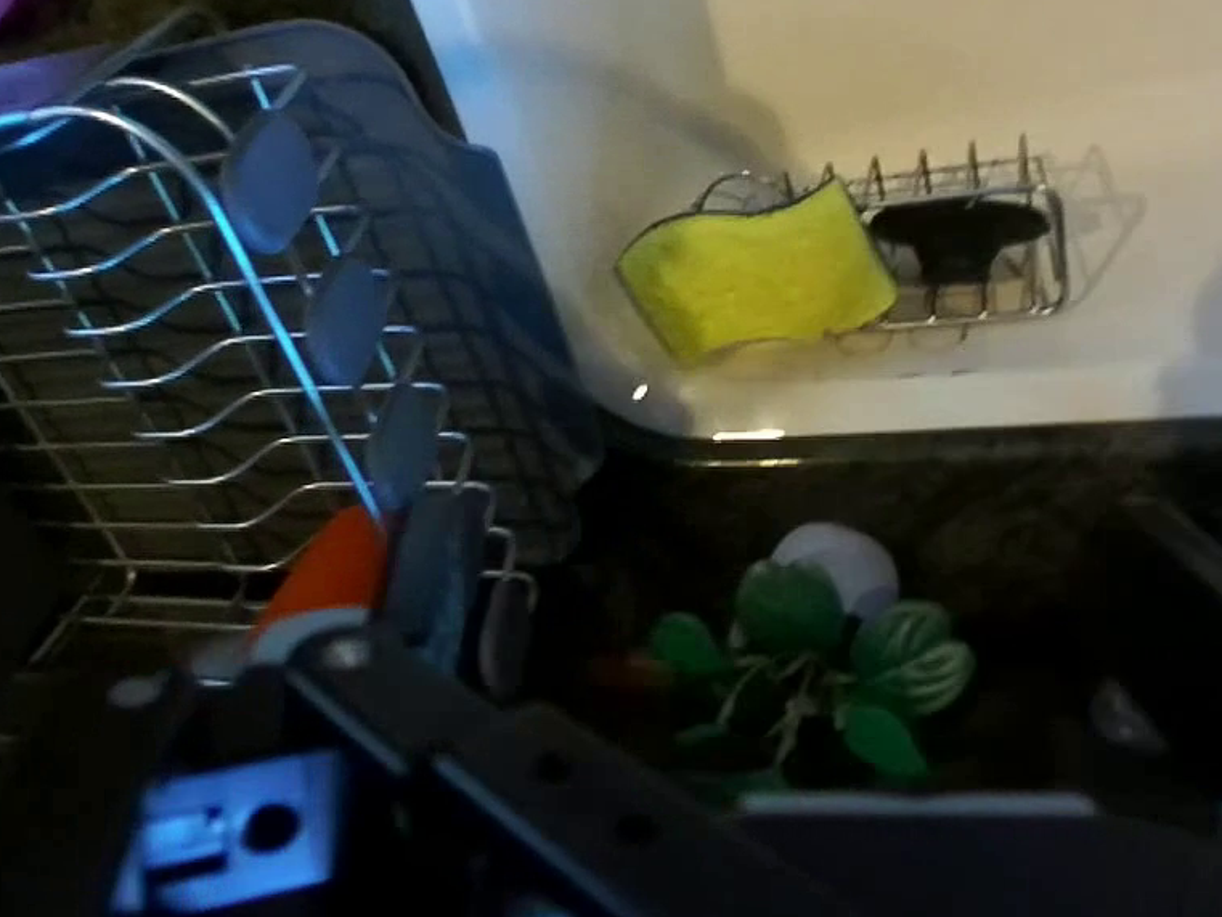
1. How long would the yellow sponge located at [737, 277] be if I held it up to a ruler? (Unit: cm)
12.1 cm
